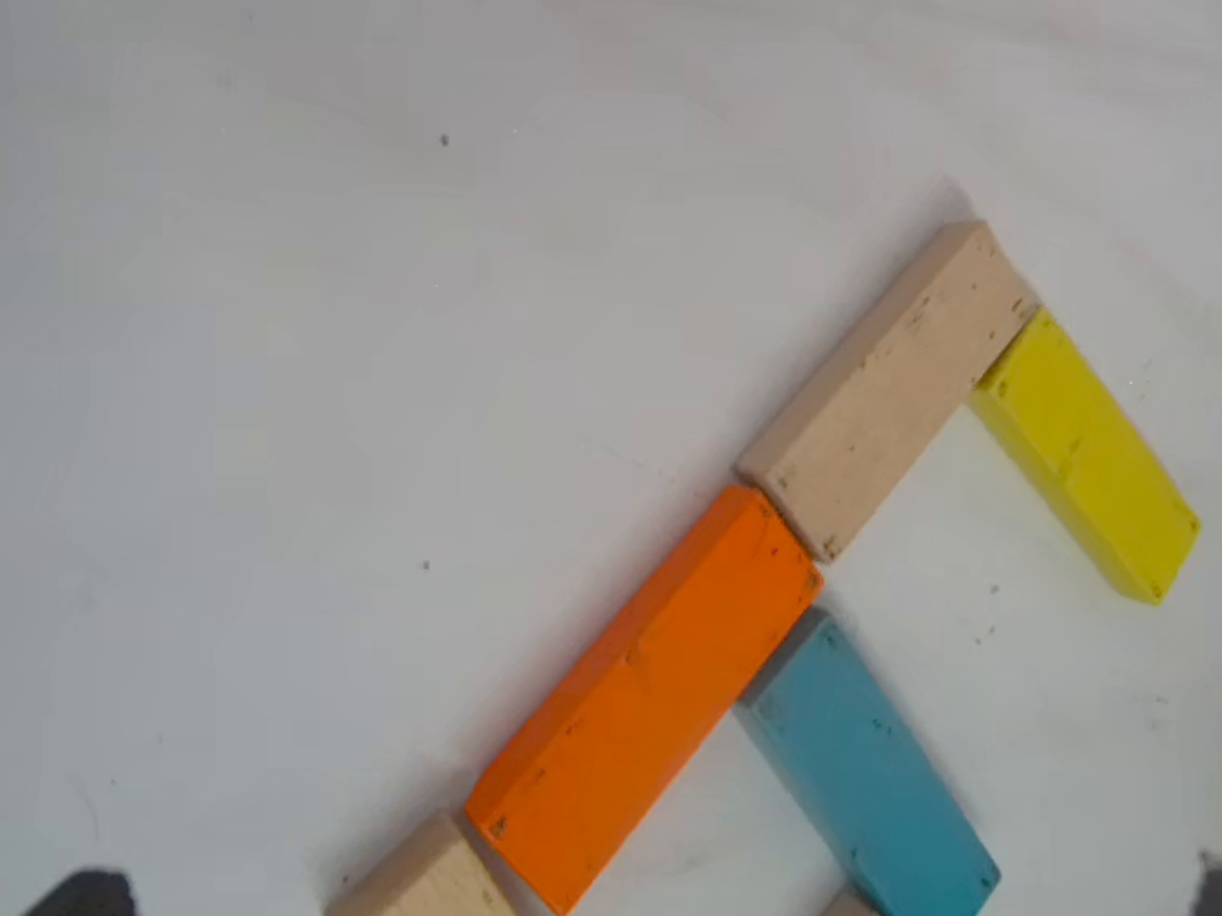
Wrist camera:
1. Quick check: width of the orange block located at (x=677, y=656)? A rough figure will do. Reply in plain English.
I'd say 3 centimeters.
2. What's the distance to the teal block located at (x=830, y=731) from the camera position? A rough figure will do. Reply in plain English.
Its depth is about 25 centimeters.
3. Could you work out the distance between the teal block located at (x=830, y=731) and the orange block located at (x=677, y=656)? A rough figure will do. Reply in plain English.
My estimate is 5 centimeters.
